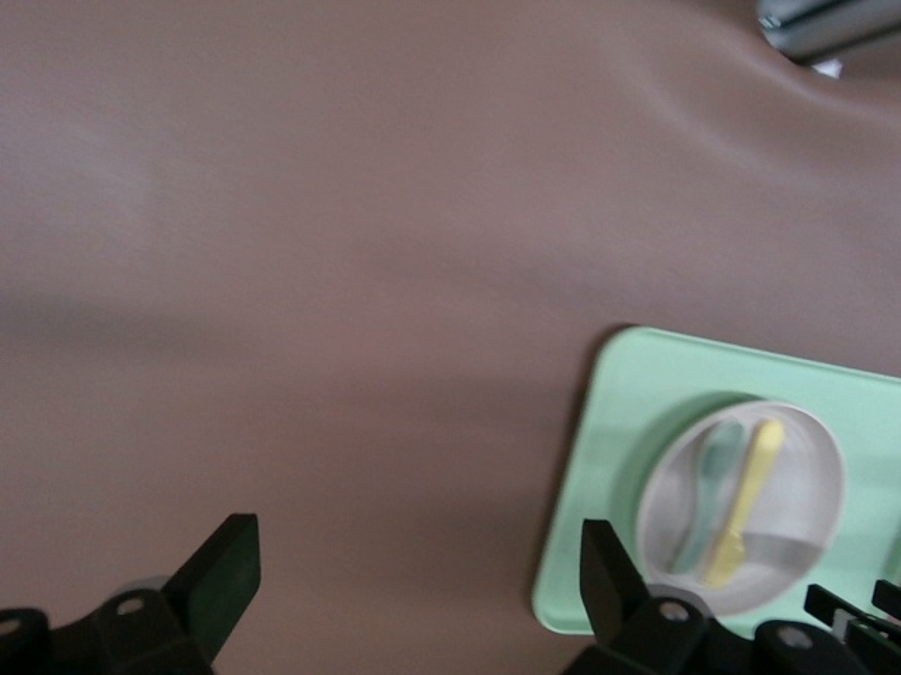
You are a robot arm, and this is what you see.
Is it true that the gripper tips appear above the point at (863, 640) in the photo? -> Yes.
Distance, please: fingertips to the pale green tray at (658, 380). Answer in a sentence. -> The pale green tray is located 31.7 cm from the end effector's fingertips.
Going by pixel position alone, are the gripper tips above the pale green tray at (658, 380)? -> No.
